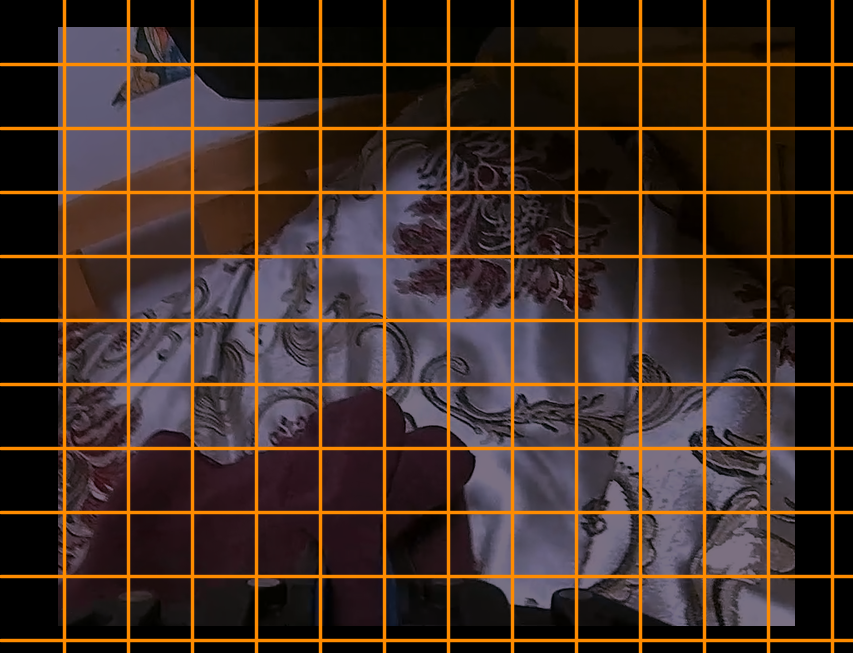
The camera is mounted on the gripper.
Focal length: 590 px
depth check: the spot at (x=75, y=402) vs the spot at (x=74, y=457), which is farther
The spot at (x=75, y=402) is further.
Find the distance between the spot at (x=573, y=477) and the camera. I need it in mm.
It's about 224 millimeters away.
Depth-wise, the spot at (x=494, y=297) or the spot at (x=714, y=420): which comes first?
Looks like the spot at (x=714, y=420).
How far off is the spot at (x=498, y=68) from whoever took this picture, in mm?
The camera is 521 millimeters from the spot at (x=498, y=68).
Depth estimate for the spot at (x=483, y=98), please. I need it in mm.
It's 436 millimeters away.
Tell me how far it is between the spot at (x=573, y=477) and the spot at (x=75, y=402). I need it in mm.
The distance is about 396 millimeters.
